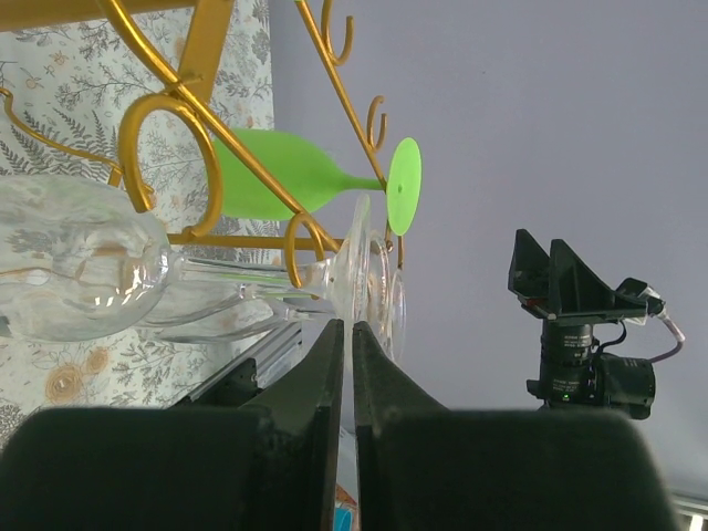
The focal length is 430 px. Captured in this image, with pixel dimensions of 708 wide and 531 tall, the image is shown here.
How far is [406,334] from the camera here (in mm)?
918

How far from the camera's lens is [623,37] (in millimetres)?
669

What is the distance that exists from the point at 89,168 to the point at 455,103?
23.47 inches

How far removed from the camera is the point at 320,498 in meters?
0.064

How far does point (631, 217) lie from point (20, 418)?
34.66 inches

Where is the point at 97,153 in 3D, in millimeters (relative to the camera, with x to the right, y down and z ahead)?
(-278, -127, 457)

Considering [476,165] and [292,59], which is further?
[292,59]

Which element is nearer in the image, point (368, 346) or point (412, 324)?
point (368, 346)

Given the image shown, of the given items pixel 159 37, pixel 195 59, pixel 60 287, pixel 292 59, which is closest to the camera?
pixel 195 59

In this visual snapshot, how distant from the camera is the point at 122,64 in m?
0.479

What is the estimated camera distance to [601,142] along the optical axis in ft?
2.344

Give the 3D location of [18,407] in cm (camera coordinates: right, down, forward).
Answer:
(-31.6, 12.7, 39.7)

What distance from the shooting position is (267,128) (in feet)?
2.602

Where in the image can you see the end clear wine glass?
(77, 260)

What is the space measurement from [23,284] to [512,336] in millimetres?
816

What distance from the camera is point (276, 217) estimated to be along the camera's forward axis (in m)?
0.389

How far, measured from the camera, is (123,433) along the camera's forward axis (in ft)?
0.109

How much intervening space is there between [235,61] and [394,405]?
73.4cm
